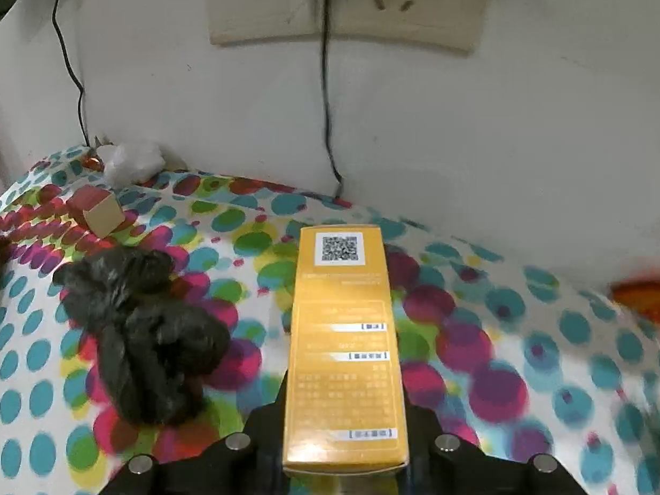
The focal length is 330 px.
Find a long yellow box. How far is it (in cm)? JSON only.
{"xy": [345, 420], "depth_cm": 7.1}
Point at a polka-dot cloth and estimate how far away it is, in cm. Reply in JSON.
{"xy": [523, 364], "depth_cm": 14.0}
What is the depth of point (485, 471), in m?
0.062
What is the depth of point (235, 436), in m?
0.075
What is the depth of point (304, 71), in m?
0.166
